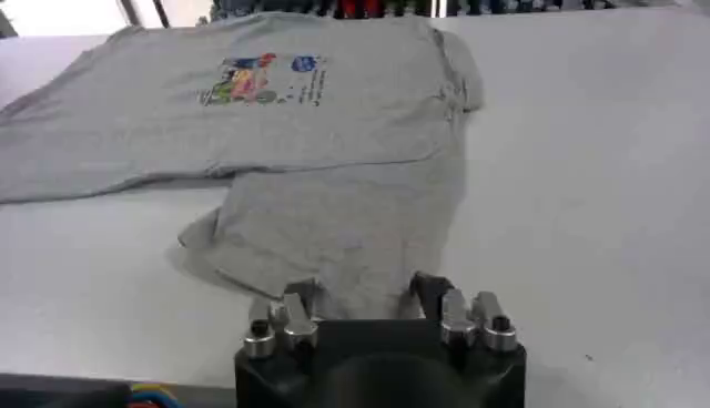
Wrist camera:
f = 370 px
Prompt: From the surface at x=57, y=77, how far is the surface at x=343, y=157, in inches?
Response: ~18.7in

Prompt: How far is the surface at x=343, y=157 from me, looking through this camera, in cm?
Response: ~33.7cm

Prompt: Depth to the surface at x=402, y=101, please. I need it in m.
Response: ~0.402m

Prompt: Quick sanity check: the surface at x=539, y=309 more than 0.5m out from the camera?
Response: No

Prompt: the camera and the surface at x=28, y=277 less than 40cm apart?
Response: Yes

